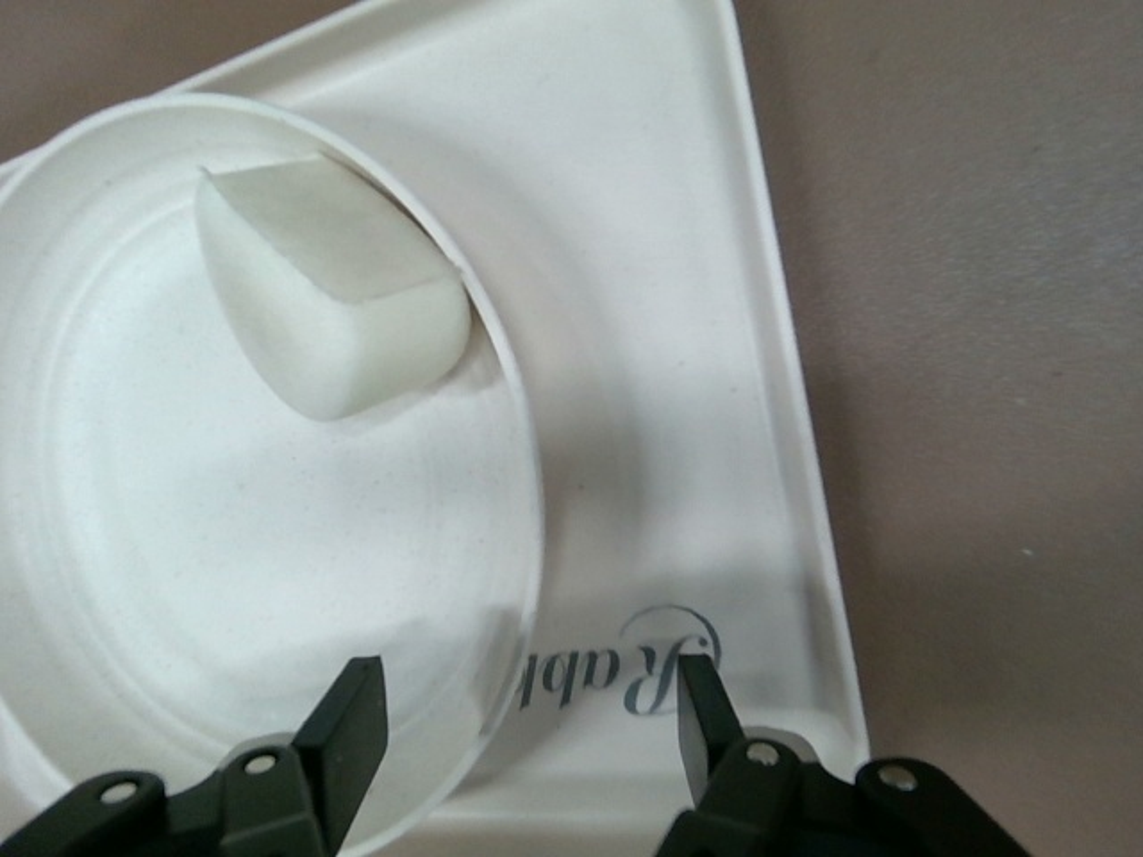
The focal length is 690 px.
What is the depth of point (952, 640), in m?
0.151
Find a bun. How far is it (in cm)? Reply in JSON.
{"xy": [331, 295], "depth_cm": 14.1}
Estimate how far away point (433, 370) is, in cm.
16.9
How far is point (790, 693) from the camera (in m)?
0.160
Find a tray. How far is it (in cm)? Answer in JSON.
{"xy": [679, 268], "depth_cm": 15.9}
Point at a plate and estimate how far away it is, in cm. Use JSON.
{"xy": [181, 591], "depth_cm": 21.7}
